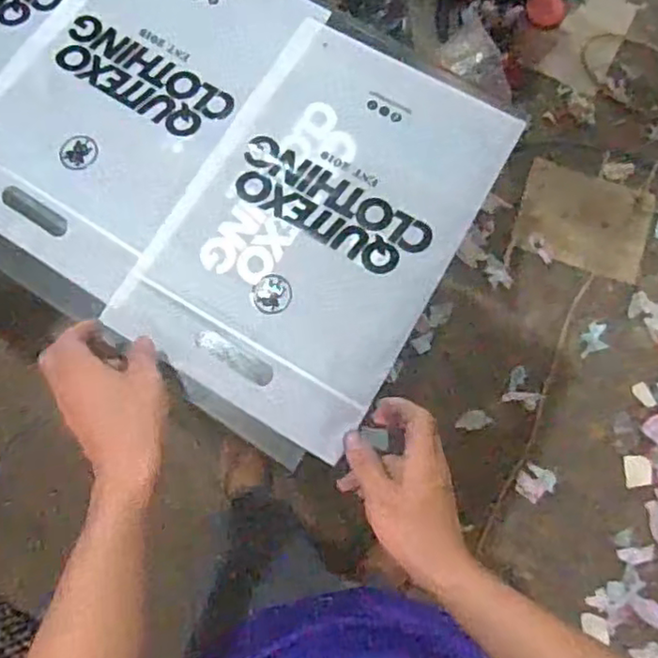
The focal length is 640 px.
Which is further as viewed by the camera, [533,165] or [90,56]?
[533,165]

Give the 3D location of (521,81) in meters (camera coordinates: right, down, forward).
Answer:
(0.481, -0.621, 1.522)

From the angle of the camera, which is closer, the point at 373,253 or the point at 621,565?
the point at 373,253

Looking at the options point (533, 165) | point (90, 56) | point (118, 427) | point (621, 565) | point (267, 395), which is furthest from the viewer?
point (533, 165)

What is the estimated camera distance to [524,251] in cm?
146.2

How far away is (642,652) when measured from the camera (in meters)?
1.308

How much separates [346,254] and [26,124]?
1.138ft

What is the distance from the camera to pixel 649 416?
1.378 meters

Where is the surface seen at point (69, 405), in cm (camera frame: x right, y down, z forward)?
(-19.1, 5.3, 48.9)

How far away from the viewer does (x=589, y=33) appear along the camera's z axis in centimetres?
149.7

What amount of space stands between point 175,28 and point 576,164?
1.156m

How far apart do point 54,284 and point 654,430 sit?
1.239 m

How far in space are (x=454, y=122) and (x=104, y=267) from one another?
0.361m

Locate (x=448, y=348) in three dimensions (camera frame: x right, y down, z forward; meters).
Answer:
(0.272, 0.036, 1.463)

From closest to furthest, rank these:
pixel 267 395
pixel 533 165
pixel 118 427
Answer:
pixel 118 427 < pixel 267 395 < pixel 533 165

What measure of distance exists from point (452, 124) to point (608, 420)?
100.4 cm

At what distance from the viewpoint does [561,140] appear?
1.506 m

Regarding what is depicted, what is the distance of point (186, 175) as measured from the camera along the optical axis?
60.9 cm

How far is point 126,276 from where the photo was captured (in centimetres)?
59.1

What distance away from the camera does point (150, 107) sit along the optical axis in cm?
62.3

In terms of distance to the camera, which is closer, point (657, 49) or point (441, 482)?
point (441, 482)

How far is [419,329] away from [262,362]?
940 mm

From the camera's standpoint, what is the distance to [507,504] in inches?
54.64
